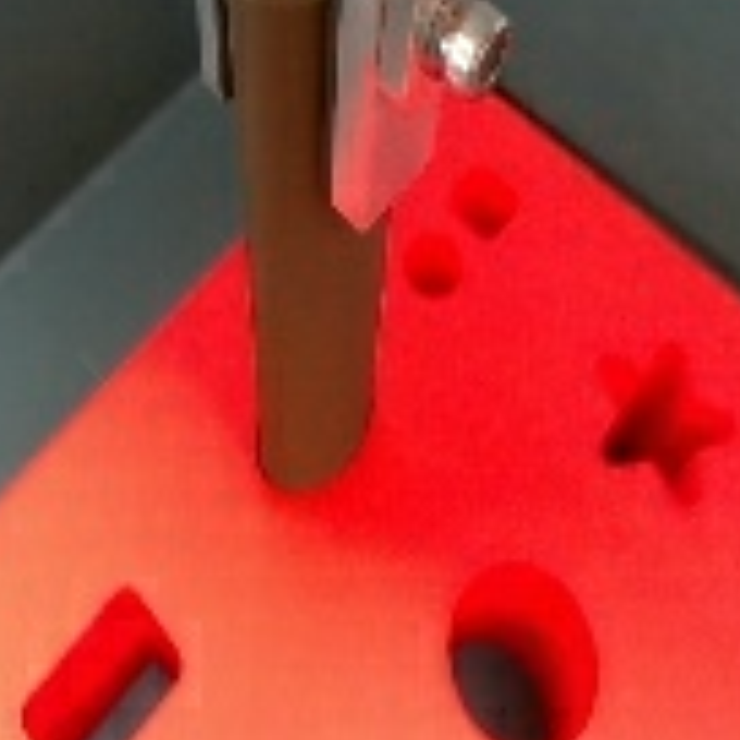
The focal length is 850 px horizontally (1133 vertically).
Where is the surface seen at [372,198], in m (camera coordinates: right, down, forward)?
(0.000, -0.021, 0.140)

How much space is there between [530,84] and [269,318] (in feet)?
0.671

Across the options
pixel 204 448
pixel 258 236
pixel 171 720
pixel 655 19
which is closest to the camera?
pixel 258 236

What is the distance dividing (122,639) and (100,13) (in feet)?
0.580

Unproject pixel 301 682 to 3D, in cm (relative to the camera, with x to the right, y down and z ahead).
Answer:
(-1.7, 5.6, 20.9)

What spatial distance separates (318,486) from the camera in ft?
0.747

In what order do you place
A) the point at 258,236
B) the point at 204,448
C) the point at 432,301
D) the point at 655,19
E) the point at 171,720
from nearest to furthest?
the point at 258,236
the point at 171,720
the point at 204,448
the point at 432,301
the point at 655,19

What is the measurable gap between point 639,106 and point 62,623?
9.70 inches

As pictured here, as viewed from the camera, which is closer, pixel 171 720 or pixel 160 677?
pixel 171 720

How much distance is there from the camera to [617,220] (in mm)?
268

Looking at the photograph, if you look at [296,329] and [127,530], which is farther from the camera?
[127,530]

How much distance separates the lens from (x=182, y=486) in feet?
0.740

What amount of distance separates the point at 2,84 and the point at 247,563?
16.4 centimetres

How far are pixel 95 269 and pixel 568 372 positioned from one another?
172 mm

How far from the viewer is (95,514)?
22.1 centimetres

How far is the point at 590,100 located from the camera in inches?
13.21

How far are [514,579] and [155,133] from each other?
0.199m

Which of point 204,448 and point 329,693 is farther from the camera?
point 204,448

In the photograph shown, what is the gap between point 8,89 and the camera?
11.29 inches

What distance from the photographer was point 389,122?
131 millimetres

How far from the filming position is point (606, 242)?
0.265 meters

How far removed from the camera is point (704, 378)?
0.819ft

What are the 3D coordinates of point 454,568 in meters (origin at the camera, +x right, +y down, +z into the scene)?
(0.021, 0.037, 0.224)
